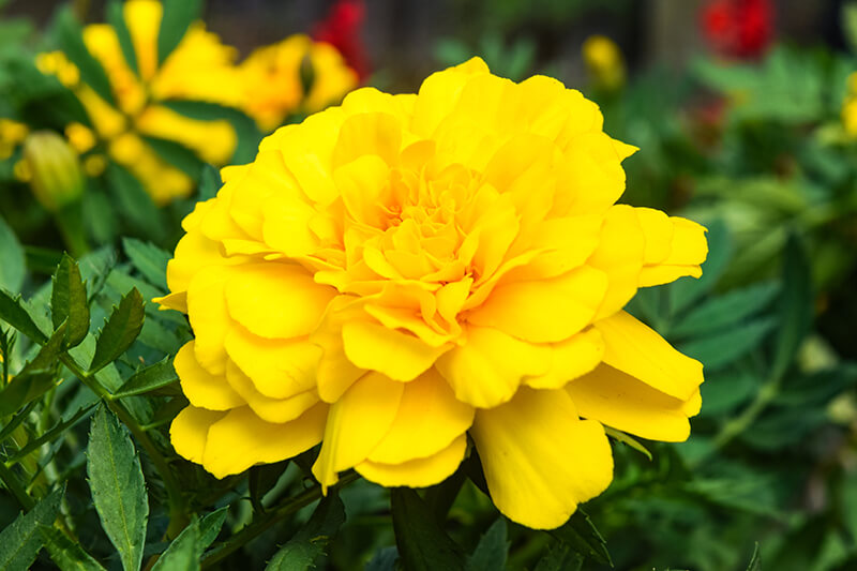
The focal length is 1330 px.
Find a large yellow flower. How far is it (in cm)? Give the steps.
Pixel: (431, 295)
Edges: (165, 303), (696, 273)
Apparent span = sqrt((696 - 165)**2 + (303 - 273)**2) = 532 px
Physical span ~ 5.3 cm
Distance = focal length * physical span / apparent span = 1330 * 5.3 / 532 = 13.2 cm
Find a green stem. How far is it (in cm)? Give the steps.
Pixel: (144, 441)
Edges: (66, 354), (189, 521)
Apparent span = sqrt((189 - 66)**2 + (521 - 354)**2) = 207 px
Physical span ~ 2.2 cm
Distance = focal length * physical span / apparent span = 1330 * 2.2 / 207 = 14.1 cm
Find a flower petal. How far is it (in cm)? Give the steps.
Pixel: (541, 457)
Edges: (496, 407), (582, 501)
Apparent span = sqrt((582 - 496)**2 + (501 - 407)**2) = 127 px
Physical span ~ 1.2 cm
Distance = focal length * physical span / apparent span = 1330 * 1.2 / 127 = 12.6 cm
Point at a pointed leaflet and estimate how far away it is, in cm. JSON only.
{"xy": [70, 301], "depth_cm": 13.2}
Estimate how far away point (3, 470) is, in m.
0.136
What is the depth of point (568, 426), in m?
0.129
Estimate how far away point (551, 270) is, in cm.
13.2
